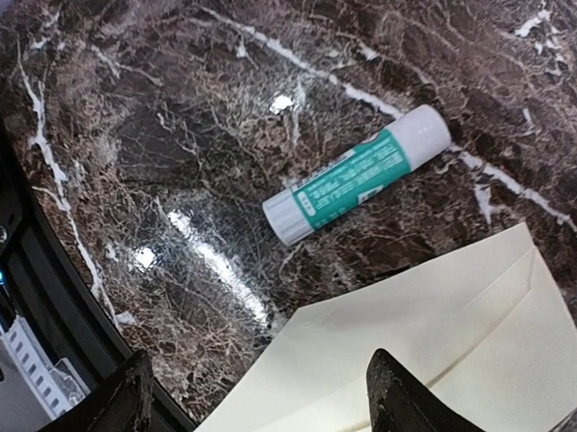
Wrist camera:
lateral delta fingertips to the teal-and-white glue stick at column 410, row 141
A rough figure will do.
My estimate is 6 centimeters right.
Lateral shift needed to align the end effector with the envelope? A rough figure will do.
Roughly 11 centimeters right.
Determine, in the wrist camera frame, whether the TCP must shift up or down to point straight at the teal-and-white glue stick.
Shift up, then it points at the teal-and-white glue stick.
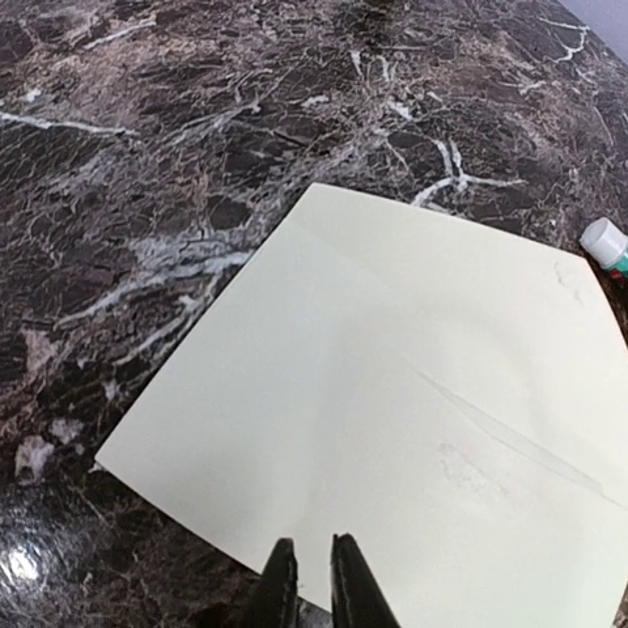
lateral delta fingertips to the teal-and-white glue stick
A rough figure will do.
My estimate is 16 centimeters right.
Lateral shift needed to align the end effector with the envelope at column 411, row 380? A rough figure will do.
Roughly 4 centimeters right.
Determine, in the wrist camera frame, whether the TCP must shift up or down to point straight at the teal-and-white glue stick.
Shift up, then it points at the teal-and-white glue stick.
